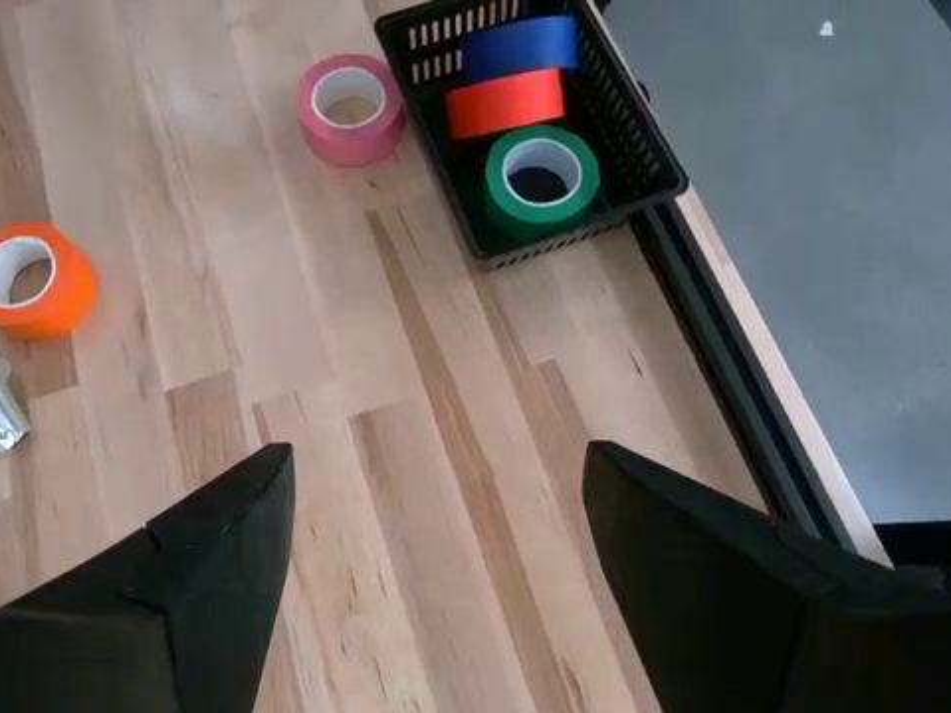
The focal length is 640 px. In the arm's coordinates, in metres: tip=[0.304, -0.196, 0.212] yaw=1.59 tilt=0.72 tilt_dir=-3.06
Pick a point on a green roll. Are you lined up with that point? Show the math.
Green roll: pixel (537, 147)
Going straight down, the gripper lands at: (430, 551)
Gap right in the image ≈ 0.062 m
Gap up in the image ≈ 0.210 m
Image right, in the arm's axes = (cos(yaw), sin(yaw)) = (cos(1.59), sin(1.59)) = (-0.019, 1.000)
Image up, in the arm's axes = (-sin(yaw), cos(yaw)) = (-1.000, -0.019)
Move = gap right · image right + gap up · image up = 0.062 · (-0.019, 1.000) + 0.210 · (-1.000, -0.019) = (-0.211, 0.058) m
Target = tip + move = (0.304, -0.196) + (-0.211, 0.058) = (0.093, -0.138) m
Distance to move = √((-0.211)² + 0.058²) = 0.219 m
Lined up (within 0.02 m)? 0.219 ≥ 0.02, so no
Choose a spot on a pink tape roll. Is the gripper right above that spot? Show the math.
Pink tape roll: pixel (351, 76)
Going straight down, the gripper lands at: (430, 551)
Gap right in the image ≈ -0.042 m
Gap up in the image ≈ 0.268 m
Image right, in the arm's axes = (cos(yaw), sin(yaw)) = (cos(1.59), sin(1.59)) = (-0.019, 1.000)
Image up, in the arm's axes = (-sin(yaw), cos(yaw)) = (-1.000, -0.019)
Move = gap right · image right + gap up · image up = -0.042 · (-0.019, 1.000) + 0.268 · (-1.000, -0.019) = (-0.267, -0.047) m
Target = tip + move = (0.304, -0.196) + (-0.267, -0.047) = (0.037, -0.243) m
Distance to move = √((-0.267)² + (-0.047)²) = 0.271 m
Lined up (within 0.02 m)? 0.271 ≥ 0.02, so no
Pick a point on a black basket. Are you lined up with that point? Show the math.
Black basket: pixel (422, 32)
Going straight down, the gripper lands at: (430, 551)
Gap right in the image ≈ 0.000 m
Gap up in the image ≈ 0.278 m
Image right, in the arm's axes = (cos(yaw), sin(yaw)) = (cos(1.59), sin(1.59)) = (-0.019, 1.000)
Image up, in the arm's axes = (-sin(yaw), cos(yaw)) = (-1.000, -0.019)
Move = gap right · image right + gap up · image up = 0.000 · (-0.019, 1.000) + 0.278 · (-1.000, -0.019) = (-0.278, -0.005) m
Target = tip + move = (0.304, -0.196) + (-0.278, -0.005) = (0.026, -0.201) m
Distance to move = √((-0.278)² + (-0.005)²) = 0.278 m
Lined up (within 0.02 m)? 0.278 ≥ 0.02, so no
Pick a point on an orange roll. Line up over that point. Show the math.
Orange roll: pixel (40, 317)
Going straight down, the gripper lands at: (430, 551)
Gap right in the image ≈ -0.205 m
Gap up in the image ≈ 0.117 m
Image right, in the arm's axes = (cos(yaw), sin(yaw)) = (cos(1.59), sin(1.59)) = (-0.019, 1.000)
Image up, in the arm's axes = (-sin(yaw), cos(yaw)) = (-1.000, -0.019)
Move = gap right · image right + gap up · image up = -0.205 · (-0.019, 1.000) + 0.117 · (-1.000, -0.019) = (-0.113, -0.207) m
Target = tip + move = (0.304, -0.196) + (-0.113, -0.207) = (0.191, -0.403) m
Distance to move = √((-0.113)² + (-0.207)²) = 0.236 m
Already lined up (within 0.02 m)? 0.236 ≥ 0.02, so no
